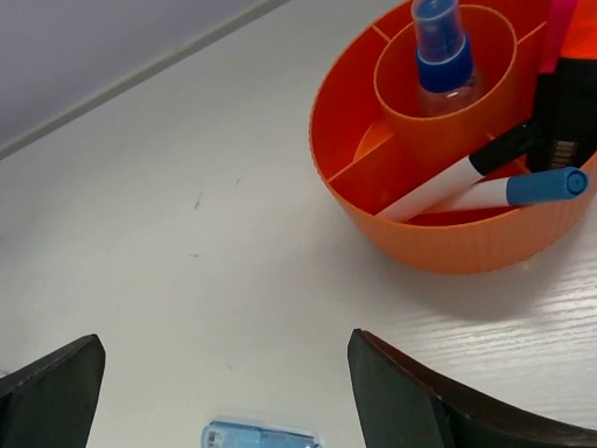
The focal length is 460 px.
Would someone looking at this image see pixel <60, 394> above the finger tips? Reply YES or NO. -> NO
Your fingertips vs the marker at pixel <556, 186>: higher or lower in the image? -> lower
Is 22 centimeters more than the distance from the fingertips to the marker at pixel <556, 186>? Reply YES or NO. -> YES
